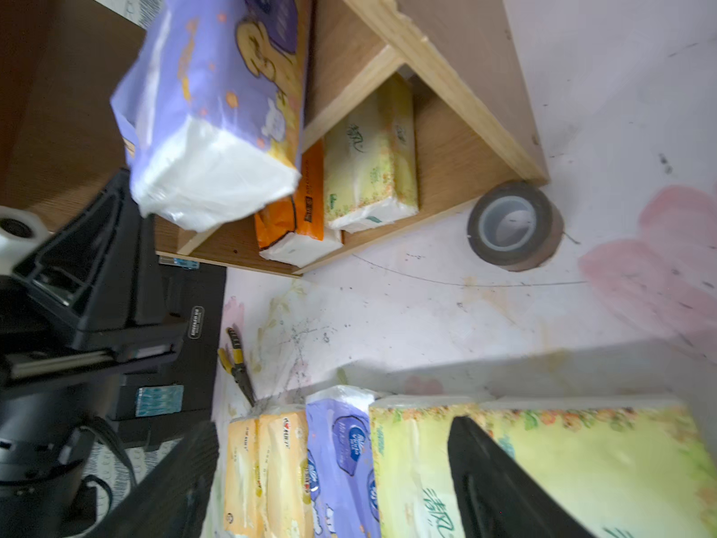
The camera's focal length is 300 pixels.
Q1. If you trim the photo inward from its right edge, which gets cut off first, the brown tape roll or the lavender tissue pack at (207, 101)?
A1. The brown tape roll

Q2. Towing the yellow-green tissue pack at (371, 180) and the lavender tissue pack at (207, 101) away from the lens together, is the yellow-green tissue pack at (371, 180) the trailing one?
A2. No

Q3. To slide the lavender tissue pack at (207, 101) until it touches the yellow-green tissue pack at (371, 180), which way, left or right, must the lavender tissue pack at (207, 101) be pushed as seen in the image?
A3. Right

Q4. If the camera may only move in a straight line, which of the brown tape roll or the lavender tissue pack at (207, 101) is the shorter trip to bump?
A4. The lavender tissue pack

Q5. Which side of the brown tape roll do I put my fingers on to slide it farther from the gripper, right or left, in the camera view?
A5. Left

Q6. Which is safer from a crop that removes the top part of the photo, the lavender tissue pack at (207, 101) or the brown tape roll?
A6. The brown tape roll

